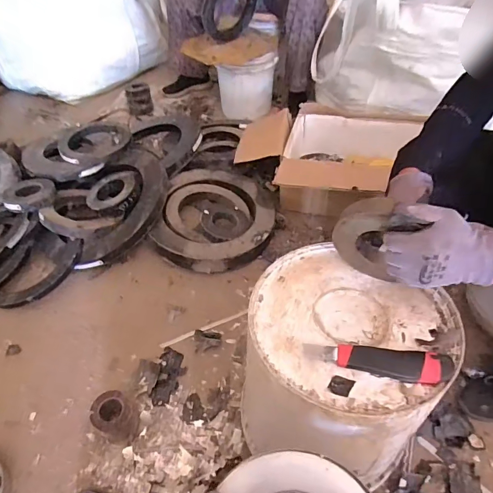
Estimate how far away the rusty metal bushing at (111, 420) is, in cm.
84.0
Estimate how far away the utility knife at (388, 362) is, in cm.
50.1
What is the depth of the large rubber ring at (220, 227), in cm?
119.5
